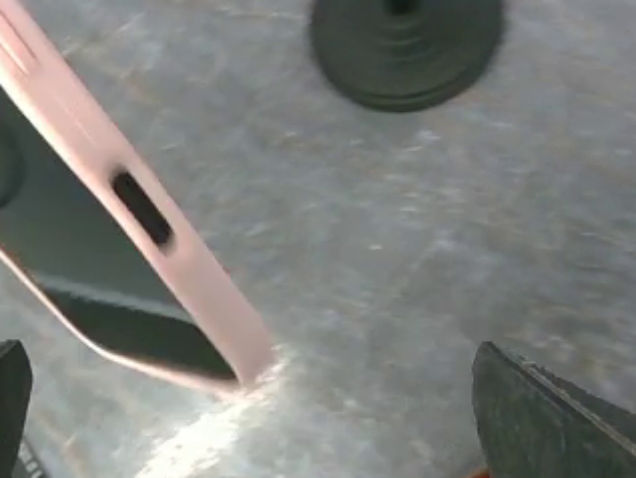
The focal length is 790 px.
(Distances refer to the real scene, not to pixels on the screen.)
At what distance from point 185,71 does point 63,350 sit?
185mm

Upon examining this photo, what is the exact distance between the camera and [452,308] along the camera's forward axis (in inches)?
16.00

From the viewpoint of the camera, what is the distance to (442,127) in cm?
43.7

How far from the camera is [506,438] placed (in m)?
0.13

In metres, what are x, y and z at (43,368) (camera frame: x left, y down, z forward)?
(0.160, 0.075, 0.444)

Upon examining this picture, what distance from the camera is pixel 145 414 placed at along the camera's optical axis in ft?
1.39

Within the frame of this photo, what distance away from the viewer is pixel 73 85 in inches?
5.18

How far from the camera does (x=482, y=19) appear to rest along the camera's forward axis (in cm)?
43.7

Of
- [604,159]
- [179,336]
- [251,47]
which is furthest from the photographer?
[251,47]

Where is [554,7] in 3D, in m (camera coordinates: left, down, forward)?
(-0.130, -0.128, 0.444)

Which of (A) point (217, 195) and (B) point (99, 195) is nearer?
(B) point (99, 195)

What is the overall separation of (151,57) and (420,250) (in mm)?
213

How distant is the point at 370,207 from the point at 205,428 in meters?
0.15

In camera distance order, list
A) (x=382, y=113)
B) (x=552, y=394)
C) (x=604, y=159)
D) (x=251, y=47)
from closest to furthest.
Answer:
(x=552, y=394)
(x=604, y=159)
(x=382, y=113)
(x=251, y=47)

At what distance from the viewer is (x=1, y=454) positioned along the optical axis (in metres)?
0.13

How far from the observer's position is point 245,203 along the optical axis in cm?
44.8

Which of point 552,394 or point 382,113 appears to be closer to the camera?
point 552,394

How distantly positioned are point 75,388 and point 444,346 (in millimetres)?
207

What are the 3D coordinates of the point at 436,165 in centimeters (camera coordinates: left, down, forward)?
(-6.3, -3.9, 43.1)

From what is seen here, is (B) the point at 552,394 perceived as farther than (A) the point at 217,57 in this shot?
No

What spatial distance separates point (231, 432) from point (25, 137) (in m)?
0.30

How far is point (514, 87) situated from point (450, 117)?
38mm

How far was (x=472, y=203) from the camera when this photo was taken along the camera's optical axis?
42.0cm
